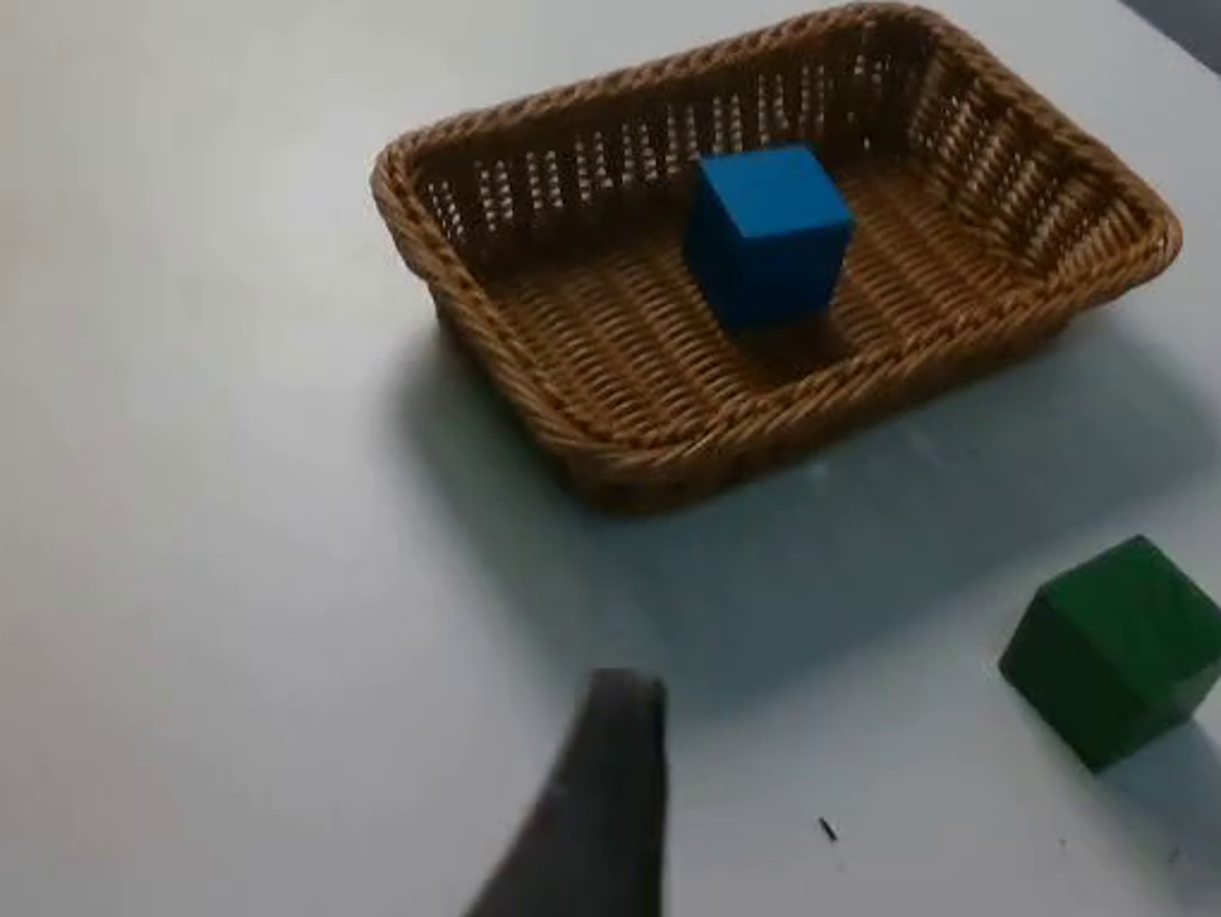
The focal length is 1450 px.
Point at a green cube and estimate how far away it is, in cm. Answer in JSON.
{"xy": [1121, 647], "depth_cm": 46.9}
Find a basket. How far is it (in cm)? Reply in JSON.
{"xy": [547, 401], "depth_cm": 49.4}
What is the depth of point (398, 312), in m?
0.612
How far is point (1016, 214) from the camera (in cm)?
65.8
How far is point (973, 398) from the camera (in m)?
0.612
